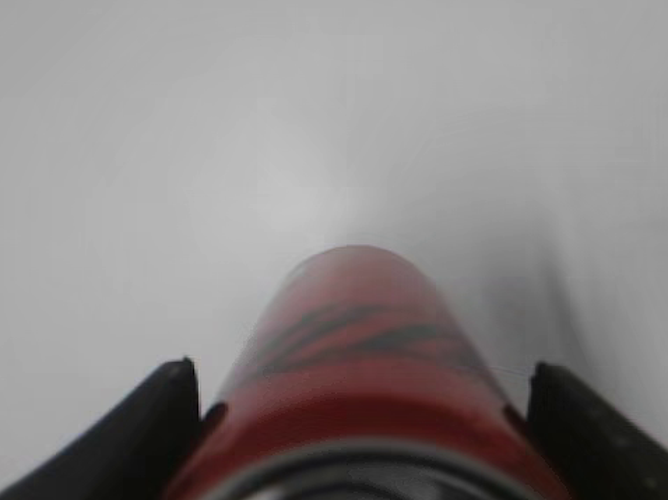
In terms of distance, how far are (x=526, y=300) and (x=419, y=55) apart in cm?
10.2

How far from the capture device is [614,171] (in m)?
0.251

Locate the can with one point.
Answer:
(354, 366)

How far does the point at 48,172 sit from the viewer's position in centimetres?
27.3

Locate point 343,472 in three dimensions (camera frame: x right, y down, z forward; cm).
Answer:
(0.1, 2.5, 7.7)

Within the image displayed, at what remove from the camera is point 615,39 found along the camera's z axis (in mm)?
251

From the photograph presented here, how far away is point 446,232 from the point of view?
259mm

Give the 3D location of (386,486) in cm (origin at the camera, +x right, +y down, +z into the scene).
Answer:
(0.6, 2.6, 7.6)

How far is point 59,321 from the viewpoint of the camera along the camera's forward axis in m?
0.273

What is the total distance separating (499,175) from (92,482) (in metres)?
0.204

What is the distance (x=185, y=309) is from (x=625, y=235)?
6.63 inches

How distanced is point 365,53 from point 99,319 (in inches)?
5.75

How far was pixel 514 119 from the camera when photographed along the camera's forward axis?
10.05 inches

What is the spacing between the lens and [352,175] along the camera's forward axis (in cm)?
26.3

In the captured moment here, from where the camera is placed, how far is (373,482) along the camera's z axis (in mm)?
77
